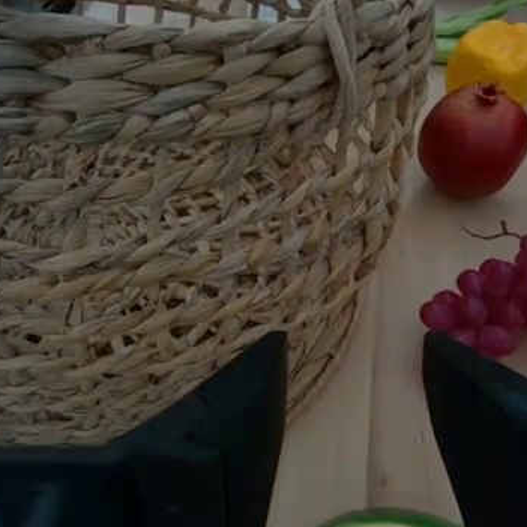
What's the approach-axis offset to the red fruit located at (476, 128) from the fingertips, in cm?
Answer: approx. 26.2 cm
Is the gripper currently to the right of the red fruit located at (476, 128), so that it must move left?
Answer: no
